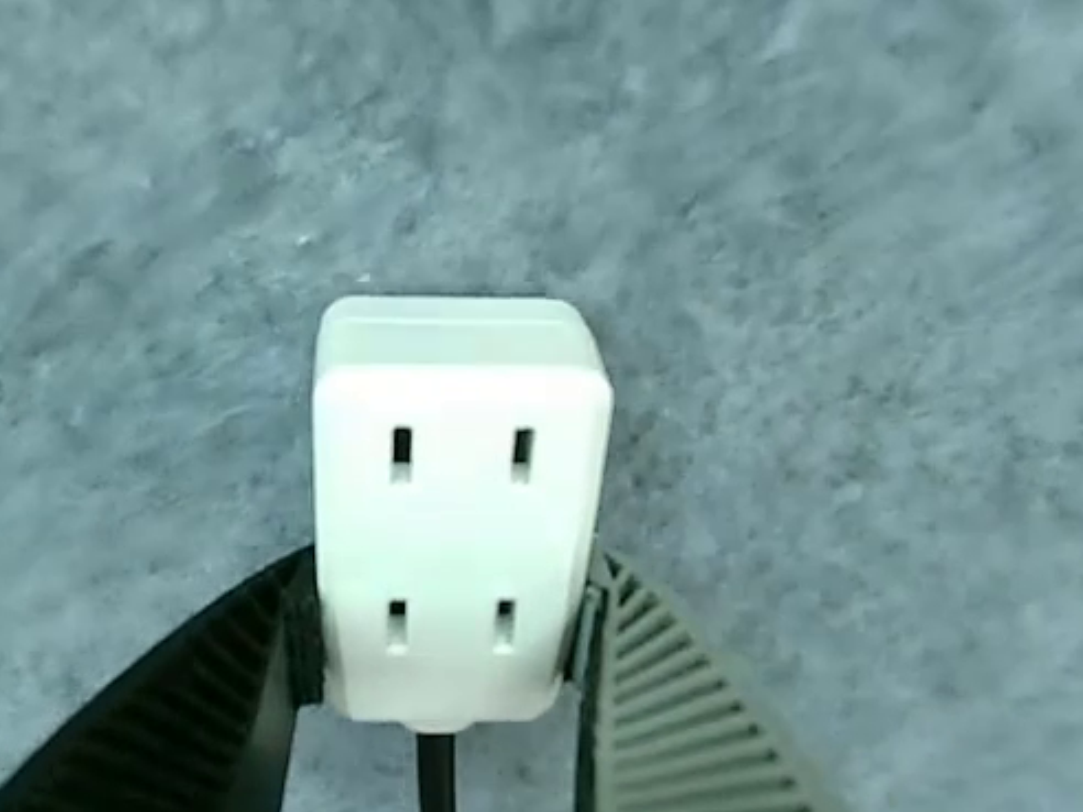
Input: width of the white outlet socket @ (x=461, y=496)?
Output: I'd put it at 3.1cm.
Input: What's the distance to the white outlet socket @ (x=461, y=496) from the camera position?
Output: Around 10.8cm.
